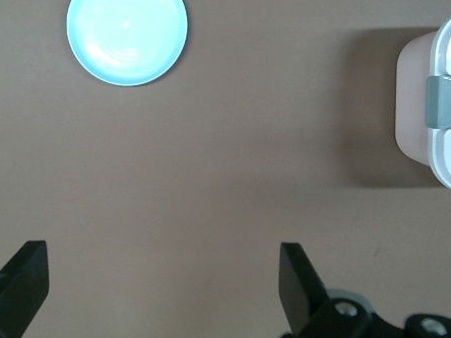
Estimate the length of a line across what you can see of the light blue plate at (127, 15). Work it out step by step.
Actual size ≈ 18.4 cm
Edges: (67, 24), (186, 24)
Size in pixels = 186 − 67 = 119 px
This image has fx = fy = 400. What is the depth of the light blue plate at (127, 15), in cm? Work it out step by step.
Distance from the camera = focal length × actual size ÷ size in pixels = 400 × 18.4 ÷ 119 = 61.8 cm
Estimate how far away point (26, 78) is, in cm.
62.6
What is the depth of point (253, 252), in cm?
64.6
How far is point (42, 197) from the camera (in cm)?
63.9
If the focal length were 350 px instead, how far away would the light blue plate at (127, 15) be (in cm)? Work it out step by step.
Distance from the camera = focal length × actual size ÷ size in pixels = 350 × 18.4 ÷ 119 = 54.1 cm
